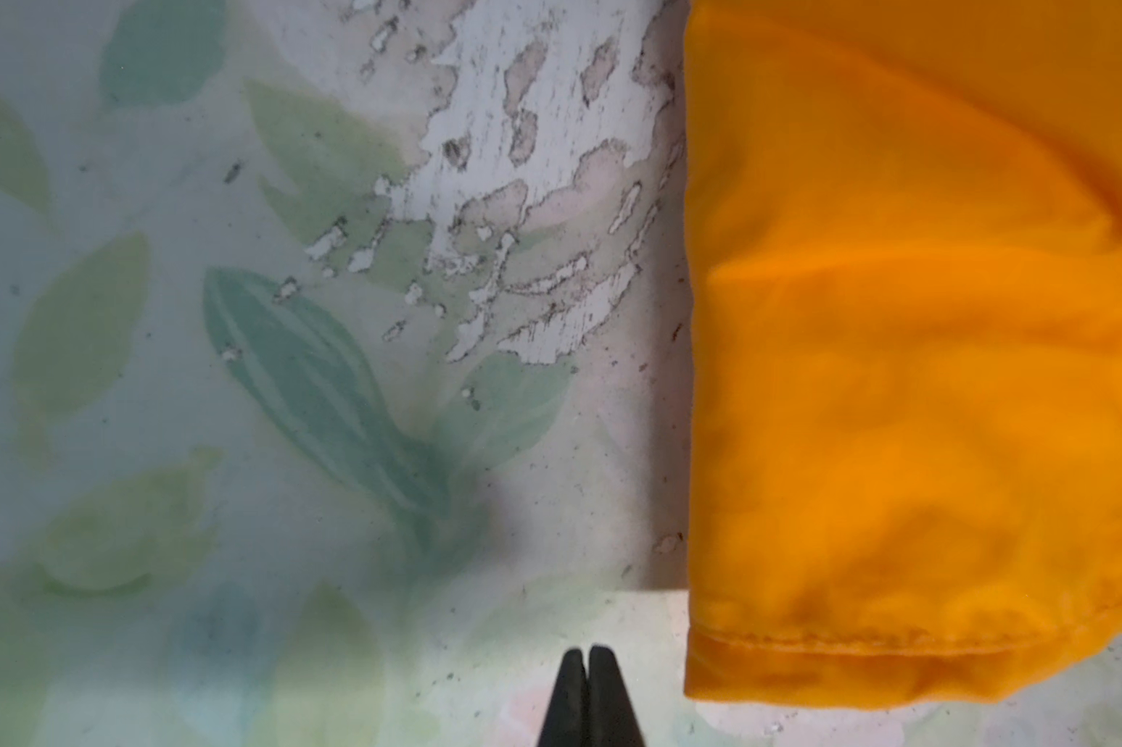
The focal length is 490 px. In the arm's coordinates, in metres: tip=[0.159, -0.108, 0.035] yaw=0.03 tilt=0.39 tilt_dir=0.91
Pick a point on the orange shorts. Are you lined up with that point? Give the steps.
Orange shorts: at (963, 364)
Where the gripper would land: (552, 583)
Error right in the picture ≈ 0.082 m
Error up in the picture ≈ 0.053 m
Picture right, in the arm's axes = (cos(yaw), sin(yaw)) = (cos(0.03), sin(0.03)) = (1.000, 0.030)
Picture up, in the arm's axes = (-sin(yaw), cos(yaw)) = (-0.030, 1.000)
Move = error right × picture right + error up × picture up = 0.082 × (1.000, 0.030) + 0.053 × (-0.030, 1.000) = (0.080, 0.055) m
Target = tip + move = (0.159, -0.108) + (0.080, 0.055) = (0.239, -0.053) m
Distance to move = √(0.080² + 0.055²) = 0.097 m
Lined up (within 0.02 m)? 0.097 ≥ 0.02, so no
